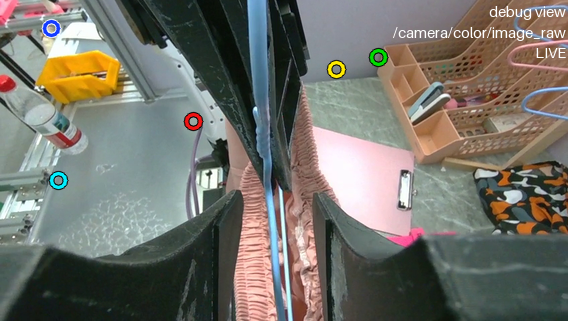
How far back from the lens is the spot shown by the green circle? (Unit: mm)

819 millimetres.

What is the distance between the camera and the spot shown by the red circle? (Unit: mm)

773 millimetres.

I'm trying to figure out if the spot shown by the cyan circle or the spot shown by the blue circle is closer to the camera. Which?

The spot shown by the cyan circle.

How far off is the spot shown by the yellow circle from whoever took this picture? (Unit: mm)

834 millimetres.

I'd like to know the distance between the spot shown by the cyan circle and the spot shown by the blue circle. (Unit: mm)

715 millimetres.

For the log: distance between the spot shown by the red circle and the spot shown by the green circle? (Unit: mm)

542 millimetres.

